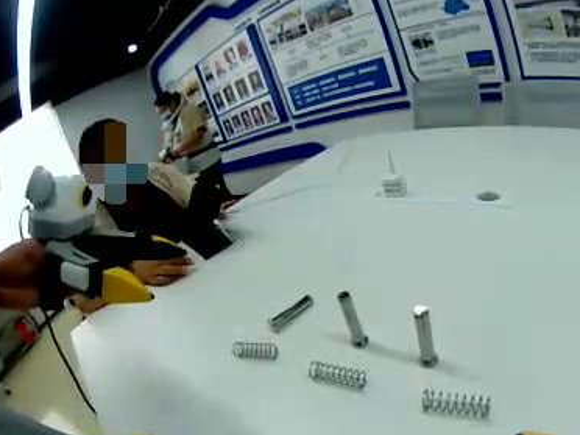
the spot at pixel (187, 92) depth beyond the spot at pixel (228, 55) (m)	0.79
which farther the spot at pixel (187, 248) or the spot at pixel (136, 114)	spot at pixel (136, 114)
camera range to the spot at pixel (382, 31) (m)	2.02
